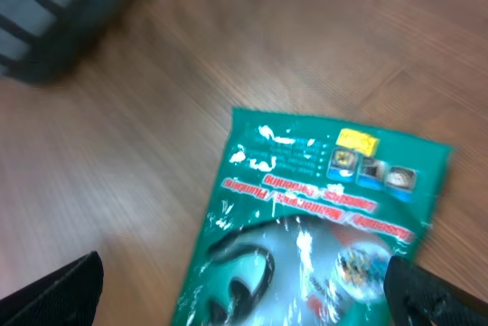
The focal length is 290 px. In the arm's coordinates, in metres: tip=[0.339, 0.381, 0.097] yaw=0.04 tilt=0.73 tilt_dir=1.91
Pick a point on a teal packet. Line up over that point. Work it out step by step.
Teal packet: pixel (328, 186)
Where the gripper would land: (281, 256)
Error right in the picture: about 0.030 m
Error up in the picture: about 0.042 m
Picture right, in the arm's axes = (cos(yaw), sin(yaw)) = (cos(0.04), sin(0.04)) = (0.999, 0.040)
Picture up, in the arm's axes = (-sin(yaw), cos(yaw)) = (-0.040, 0.999)
Move = error right * picture right + error up * picture up = 0.030 * (0.999, 0.040) + 0.042 * (-0.040, 0.999) = (0.028, 0.043) m
Goal = tip + move = (0.339, 0.381) + (0.028, 0.043) = (0.367, 0.424) m
Distance to move = sqrt(0.028^2 + 0.043^2) = 0.051 m
Already lined up (within 0.02 m)? 0.051 >= 0.02, so no
